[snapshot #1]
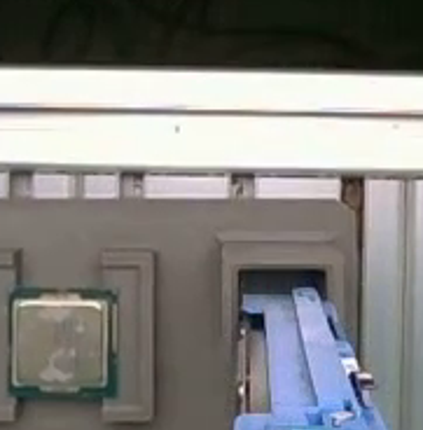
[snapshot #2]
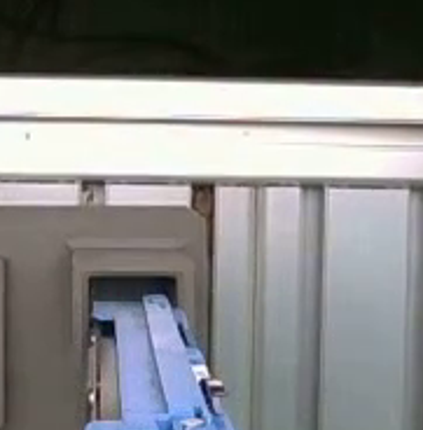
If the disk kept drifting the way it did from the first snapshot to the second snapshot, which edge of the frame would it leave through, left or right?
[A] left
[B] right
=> [A] left
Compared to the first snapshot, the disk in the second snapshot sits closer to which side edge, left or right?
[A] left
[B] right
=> [A] left
